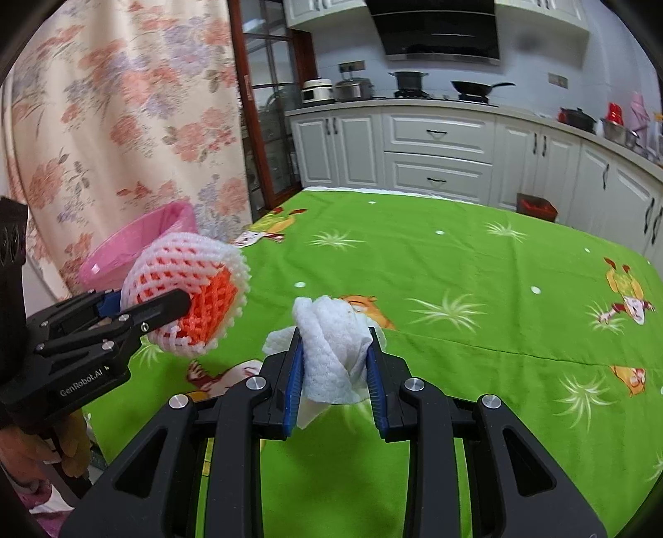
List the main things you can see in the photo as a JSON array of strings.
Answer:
["black gripper", "second black gripper", "crumpled white tissue or cloth", "red object in white foam netting", "pink bin or basket", "green patterned tablecloth", "floral curtain", "white cabinets", "range hood", "pots and pans", "wood-framed glass door"]
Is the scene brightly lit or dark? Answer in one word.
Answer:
Bright
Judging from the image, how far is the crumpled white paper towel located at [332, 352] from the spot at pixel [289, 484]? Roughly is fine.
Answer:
12cm
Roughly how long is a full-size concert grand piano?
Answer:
About 2.7 metres (9 feet)
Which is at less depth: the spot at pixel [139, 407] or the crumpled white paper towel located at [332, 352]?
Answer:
The crumpled white paper towel located at [332, 352]
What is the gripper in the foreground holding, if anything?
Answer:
It is holding a crumpled white tissue or cloth between its two jaws.
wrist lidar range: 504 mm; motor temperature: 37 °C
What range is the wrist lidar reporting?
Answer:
504 mm
